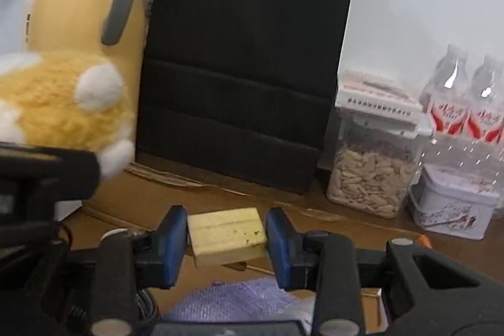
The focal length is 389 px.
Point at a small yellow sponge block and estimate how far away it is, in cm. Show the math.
Pixel: (226, 233)
Endpoints: (224, 210), (231, 263)
Span in the image = √((231 - 224)² + (263 - 210)²) = 53 px
Physical span ≈ 1.8 cm
Depth = focal length × physical span / span in the image = 389 × 1.8 / 53 = 13.2 cm
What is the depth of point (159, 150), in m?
0.527
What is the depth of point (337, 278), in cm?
7.5
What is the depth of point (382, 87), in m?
0.450
